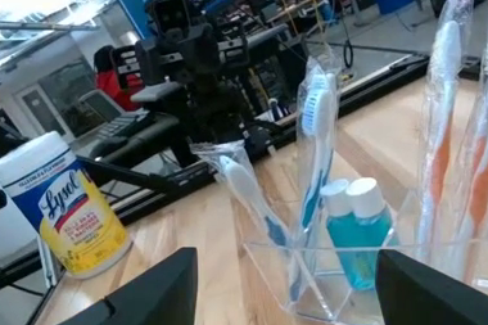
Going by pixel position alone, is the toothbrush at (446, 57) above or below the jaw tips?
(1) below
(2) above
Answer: (2) above
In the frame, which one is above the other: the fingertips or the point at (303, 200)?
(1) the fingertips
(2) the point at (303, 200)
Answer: (2) the point at (303, 200)
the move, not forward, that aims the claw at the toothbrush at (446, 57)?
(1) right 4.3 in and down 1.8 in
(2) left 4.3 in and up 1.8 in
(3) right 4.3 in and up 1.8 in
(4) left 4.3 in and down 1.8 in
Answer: (3) right 4.3 in and up 1.8 in
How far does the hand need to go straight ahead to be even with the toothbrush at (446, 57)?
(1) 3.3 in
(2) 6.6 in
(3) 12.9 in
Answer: (2) 6.6 in
